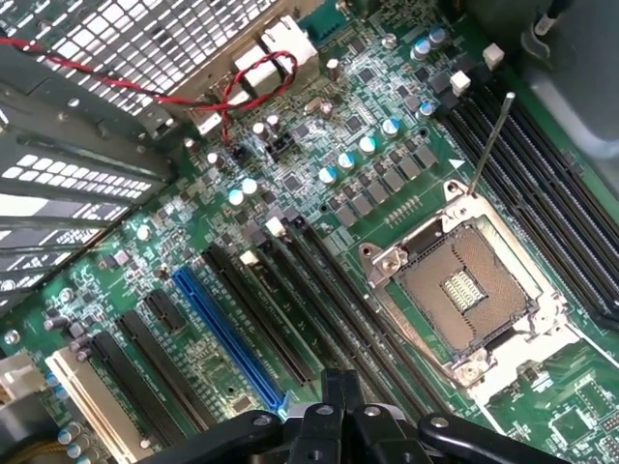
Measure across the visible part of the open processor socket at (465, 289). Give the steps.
True size: about 8.7 cm
Endpoints: (418, 228), (524, 366)
Apparent size = sqrt((524 - 418)^2 + (366 - 228)^2) = 174 px
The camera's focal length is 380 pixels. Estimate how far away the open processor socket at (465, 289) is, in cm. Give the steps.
Depth = focal length * true size / apparent size = 380 * 8.7 / 174 = 19.0 cm
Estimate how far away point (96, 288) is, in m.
0.217
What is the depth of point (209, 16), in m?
0.150
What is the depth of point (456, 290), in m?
0.203
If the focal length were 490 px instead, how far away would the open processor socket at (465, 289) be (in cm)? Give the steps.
Depth = focal length * true size / apparent size = 490 * 8.7 / 174 = 24.5 cm
